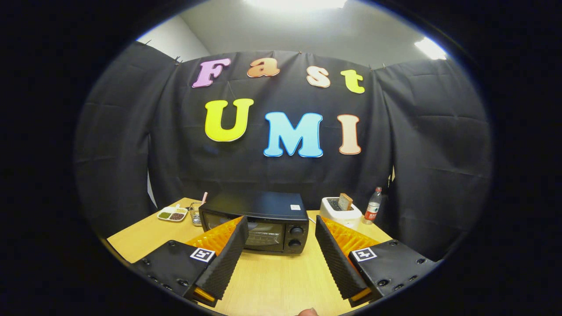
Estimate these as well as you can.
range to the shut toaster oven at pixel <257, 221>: 327mm
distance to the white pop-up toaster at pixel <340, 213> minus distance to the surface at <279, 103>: -399mm
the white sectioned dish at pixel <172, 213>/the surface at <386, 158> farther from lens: The surface at <386, 158>
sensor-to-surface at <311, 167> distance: 859mm
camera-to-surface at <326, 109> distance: 847mm
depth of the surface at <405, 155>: 654mm
